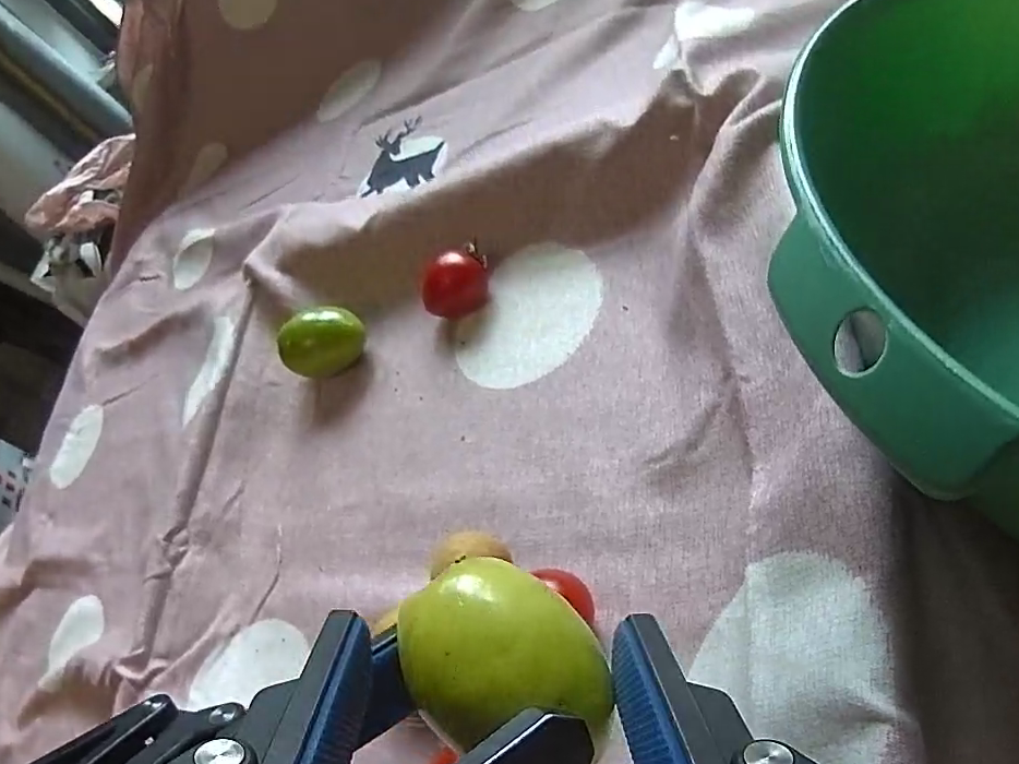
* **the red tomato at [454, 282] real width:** 0.03 m
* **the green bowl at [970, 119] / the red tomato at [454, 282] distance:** 0.22 m
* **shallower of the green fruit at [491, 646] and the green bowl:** the green fruit
